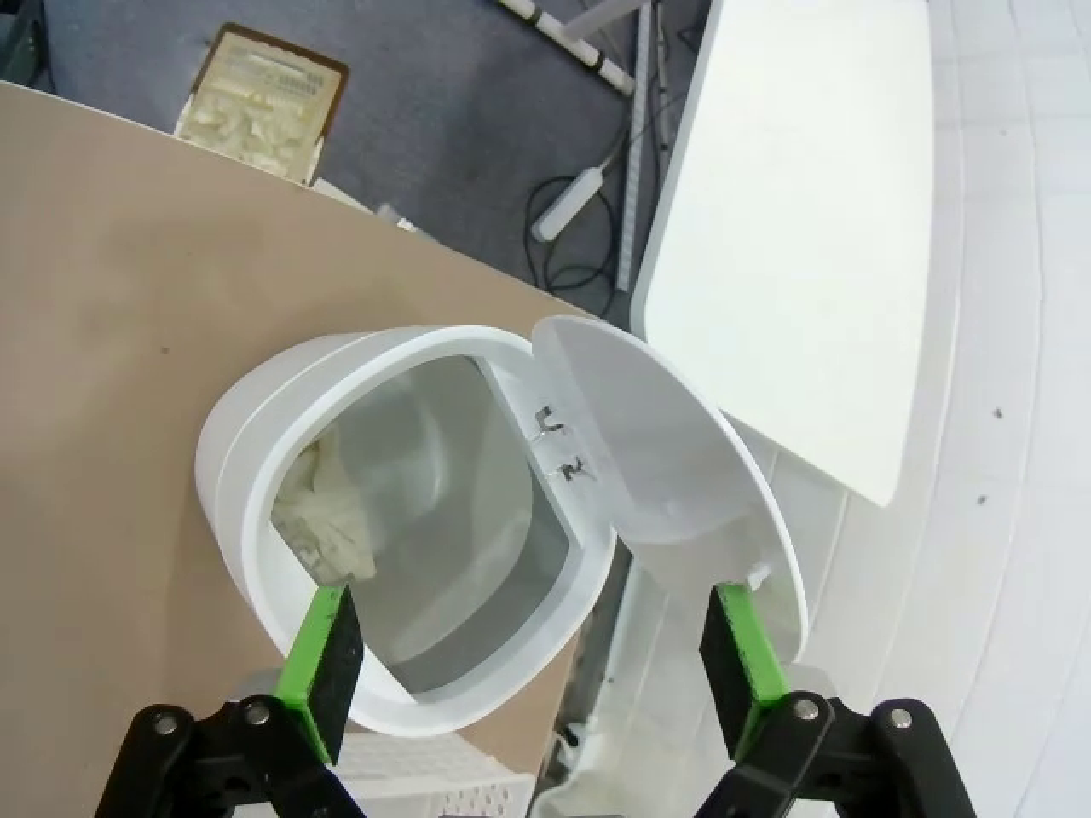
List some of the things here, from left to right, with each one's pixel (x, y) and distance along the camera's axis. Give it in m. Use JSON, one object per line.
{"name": "white plastic trash can", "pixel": [495, 476], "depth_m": 0.294}
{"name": "white power strip", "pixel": [587, 184], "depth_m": 1.477}
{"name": "white board", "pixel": [785, 271], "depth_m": 0.554}

